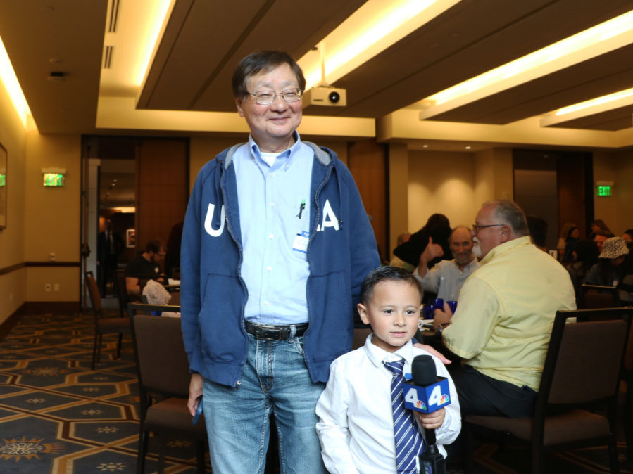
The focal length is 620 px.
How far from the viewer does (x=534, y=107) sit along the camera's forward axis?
9740 millimetres

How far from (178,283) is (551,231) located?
9.54m

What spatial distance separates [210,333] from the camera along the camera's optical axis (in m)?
1.58

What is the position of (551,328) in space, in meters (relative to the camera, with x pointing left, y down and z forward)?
(-1.07, 0.41, 2.81)

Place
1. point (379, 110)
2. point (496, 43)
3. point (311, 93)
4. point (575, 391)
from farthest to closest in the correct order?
point (379, 110), point (311, 93), point (496, 43), point (575, 391)

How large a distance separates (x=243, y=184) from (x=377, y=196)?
10171mm

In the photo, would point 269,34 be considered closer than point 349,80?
Yes

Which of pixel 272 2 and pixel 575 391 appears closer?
pixel 575 391

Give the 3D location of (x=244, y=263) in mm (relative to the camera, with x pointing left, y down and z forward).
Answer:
(188, 69, 1619)

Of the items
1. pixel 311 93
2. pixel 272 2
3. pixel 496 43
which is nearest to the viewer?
pixel 272 2

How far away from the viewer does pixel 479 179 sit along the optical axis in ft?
43.7

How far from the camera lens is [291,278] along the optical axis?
1607 mm

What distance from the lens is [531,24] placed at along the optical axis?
5988mm

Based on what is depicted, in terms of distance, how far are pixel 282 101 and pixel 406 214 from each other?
34.0ft

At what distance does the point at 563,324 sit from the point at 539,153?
1123 cm

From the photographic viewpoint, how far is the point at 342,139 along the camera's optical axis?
37.0ft

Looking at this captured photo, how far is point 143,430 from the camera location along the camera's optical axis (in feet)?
9.47

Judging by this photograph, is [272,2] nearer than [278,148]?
No

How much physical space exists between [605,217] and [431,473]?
13.6 m

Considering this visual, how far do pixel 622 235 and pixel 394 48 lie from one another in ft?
29.3

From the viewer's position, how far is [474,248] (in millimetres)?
4514

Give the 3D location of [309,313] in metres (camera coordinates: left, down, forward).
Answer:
(0.02, 0.19, 1.58)

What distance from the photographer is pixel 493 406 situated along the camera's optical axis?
2777 millimetres
